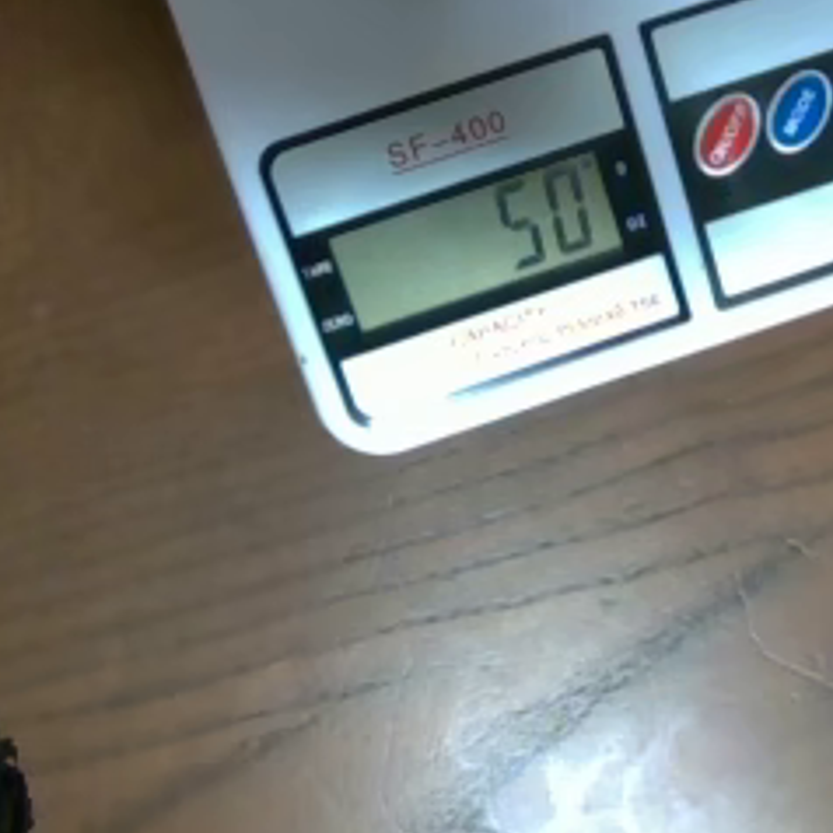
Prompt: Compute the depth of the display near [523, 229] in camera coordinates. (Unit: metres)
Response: 0.211 metres

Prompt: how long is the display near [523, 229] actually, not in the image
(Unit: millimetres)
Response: 51 millimetres

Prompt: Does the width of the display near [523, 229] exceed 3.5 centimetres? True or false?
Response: false

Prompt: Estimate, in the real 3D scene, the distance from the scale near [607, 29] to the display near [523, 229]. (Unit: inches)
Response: 1.5 inches

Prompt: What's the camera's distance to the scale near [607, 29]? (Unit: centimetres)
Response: 20.5 centimetres

